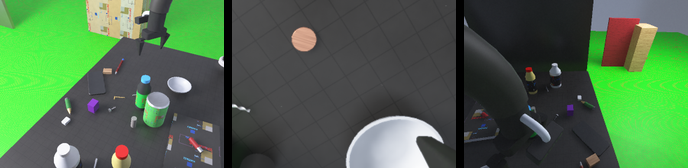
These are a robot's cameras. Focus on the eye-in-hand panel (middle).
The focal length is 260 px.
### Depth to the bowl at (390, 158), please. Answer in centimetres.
The bowl at (390, 158) appears at a camera distance of 30.6 cm.

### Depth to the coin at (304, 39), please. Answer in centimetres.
The coin at (304, 39) appears at a camera distance of 24.3 cm.

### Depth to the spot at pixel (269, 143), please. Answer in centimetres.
The spot at pixel (269, 143) appears at a camera distance of 28.5 cm.

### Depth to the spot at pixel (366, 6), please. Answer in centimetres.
The spot at pixel (366, 6) appears at a camera distance of 24.1 cm.

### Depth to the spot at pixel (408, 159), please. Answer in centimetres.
The spot at pixel (408, 159) appears at a camera distance of 30.9 cm.

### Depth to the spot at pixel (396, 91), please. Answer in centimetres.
The spot at pixel (396, 91) appears at a camera distance of 28.0 cm.

